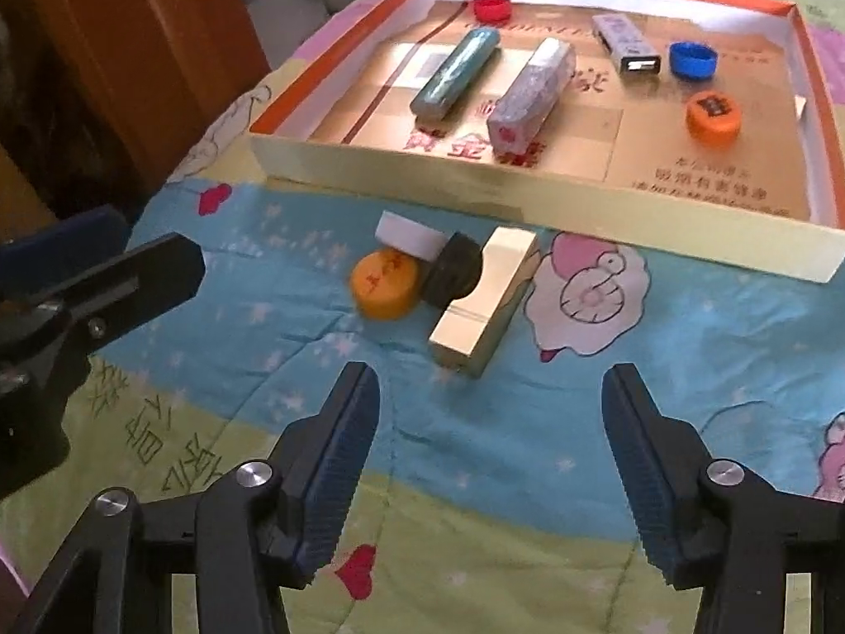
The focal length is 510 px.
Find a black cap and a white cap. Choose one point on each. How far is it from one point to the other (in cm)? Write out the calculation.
Black cap: pixel (453, 269), depth ≈ 19.7 cm
White cap: pixel (410, 234), depth ≈ 20.4 cm
Difference across the image ≈ 2.2 cm
Depth difference = 20.4 − 19.7 = 0.7 cm
Distance = √(difference across the image² + depth difference²) = √(2.2² + 0.7²) = 2.3 cm
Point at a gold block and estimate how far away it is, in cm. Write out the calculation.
Pixel: (488, 304)
Opposite edges: (449, 367), (523, 229)
Size in the image = √((523 − 449)² + (367 − 229)²) = 157 px
Real size ≈ 6.3 cm
Distance = focal length × real size ÷ size in the image = 510 × 6.3 ÷ 157 = 20.5 cm
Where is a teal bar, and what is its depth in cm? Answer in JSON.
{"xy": [455, 73], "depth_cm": 29.1}
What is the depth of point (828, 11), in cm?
36.2
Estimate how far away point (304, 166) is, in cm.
25.4
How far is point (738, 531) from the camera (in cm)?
6.0
